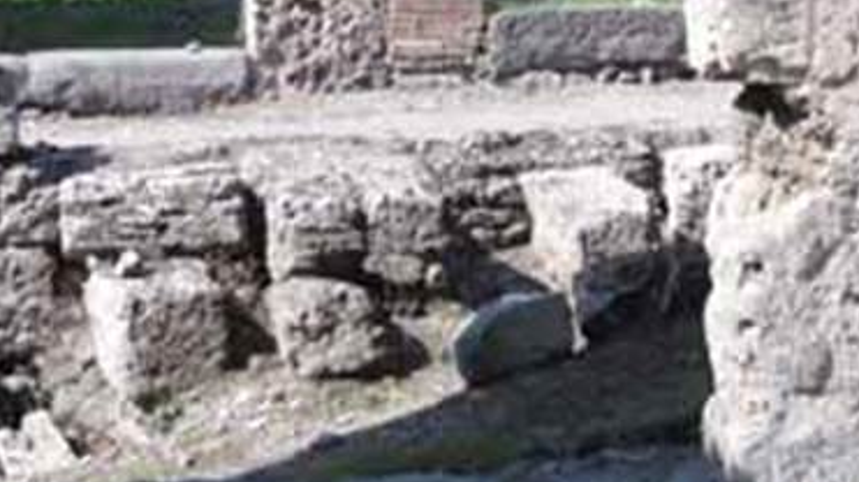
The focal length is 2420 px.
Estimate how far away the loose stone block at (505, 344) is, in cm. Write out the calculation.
Opposite edges: (449, 355), (575, 314)
True size: about 39.6 cm
Size in the image = sqrt((575 - 449)^2 + (355 - 314)^2) = 133 px
Distance = focal length * true size / size in the image = 2420 * 39.6 / 133 = 720.5 cm
